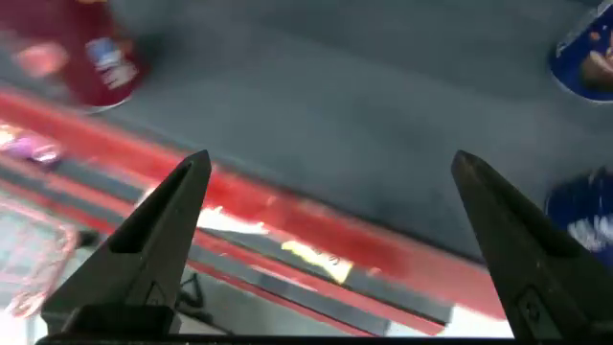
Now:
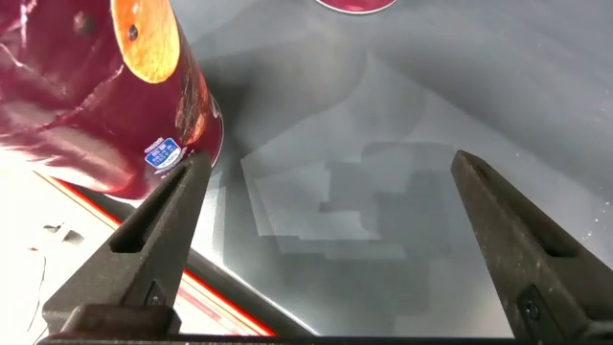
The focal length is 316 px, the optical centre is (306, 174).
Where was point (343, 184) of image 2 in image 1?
[211, 77]
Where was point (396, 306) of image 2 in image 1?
[248, 129]
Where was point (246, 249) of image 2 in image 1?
[155, 116]
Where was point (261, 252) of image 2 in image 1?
[165, 116]
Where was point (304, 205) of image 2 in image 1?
[188, 91]
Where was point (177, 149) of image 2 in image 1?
[102, 57]
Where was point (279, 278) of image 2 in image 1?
[176, 126]
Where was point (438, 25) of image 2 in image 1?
out of view
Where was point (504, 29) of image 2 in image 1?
out of view
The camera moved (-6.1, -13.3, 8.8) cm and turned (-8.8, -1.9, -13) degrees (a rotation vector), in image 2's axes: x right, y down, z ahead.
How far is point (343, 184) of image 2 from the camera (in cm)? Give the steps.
Match in image 1: (211, 77)
Lens distortion: small
With the camera's turn undone = (211, 77) rotated by (8.8, 1.9, 13) degrees = (248, 3)
Shift in y = 3 - 184 = -181 px
Pixels from centre = 3 - 174 = -171 px
Depth = (focal length * move down - pixels from centre * move ahead) / shift = (316 * (-13.3) - (-171) * 8.8) / (-181) = (-4202.8 - (-1504.8)) / (-181) = -2698 / (-181) = 14.9 cm
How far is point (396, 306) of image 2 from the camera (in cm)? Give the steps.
Match in image 1: (248, 129)
Lens distortion: small
With the camera's turn undone = (248, 129) rotated by (8.8, 1.9, 13) degrees = (274, 67)
Shift in y = 67 - 306 = -239 px
Pixels from centre = 67 - 174 = -107 px
Depth = (focal length * move down - pixels from centre * move ahead) / shift = (316 * (-13.3) - (-107) * 8.8) / (-239) = (-4202.8 - (-941.6)) / (-239) = -3261.2 / (-239) = 13.6 cm
